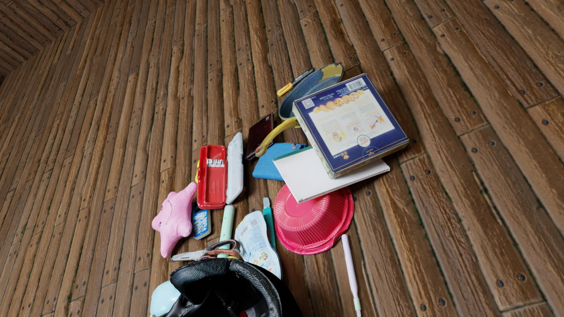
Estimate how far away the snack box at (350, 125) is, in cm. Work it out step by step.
Edges: (310, 143), (389, 108)
Real size ≈ 18.2 cm
Apparent size = √((389 - 310)² + (143 - 108)²) = 86 px
Focal length ≈ 400 px
Depth = focal length × real size / apparent size = 400 × 18.2 / 86 = 84.7 cm
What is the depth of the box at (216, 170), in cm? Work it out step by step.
Edges: (241, 132), (199, 207)
Real size ≈ 22.8 cm
Apparent size = √((241 - 199)² + (207 - 132)²) = 86 px
Depth = focal length × real size / apparent size = 400 × 22.8 / 86 = 106.0 cm
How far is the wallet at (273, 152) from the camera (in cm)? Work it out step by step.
Edges: (252, 176), (305, 144)
Real size ≈ 15.2 cm
Apparent size = √((305 - 252)² + (176 - 144)²) = 62 px
Depth = focal length × real size / apparent size = 400 × 15.2 / 62 = 98.1 cm
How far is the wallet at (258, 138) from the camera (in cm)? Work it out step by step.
Edges: (273, 113), (245, 158)
Real size ≈ 14.1 cm
Apparent size = √((273 - 245)² + (158 - 113)²) = 53 px
Depth = focal length × real size / apparent size = 400 × 14.1 / 53 = 106.4 cm
